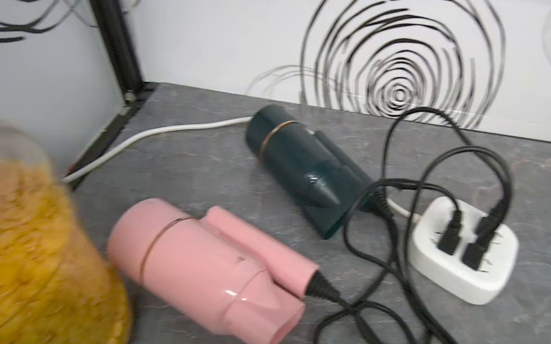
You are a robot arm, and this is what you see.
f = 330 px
the surface at <382, 26> depth value: 50 centimetres.
the surface at <131, 320> depth value: 29 centimetres.
the surface at <370, 151> depth value: 46 centimetres.
the surface at <443, 97> depth value: 53 centimetres.
the surface at <93, 30> depth value: 53 centimetres.
the surface at <357, 284> depth value: 31 centimetres.
the surface at <135, 21> depth (from camera): 58 centimetres.
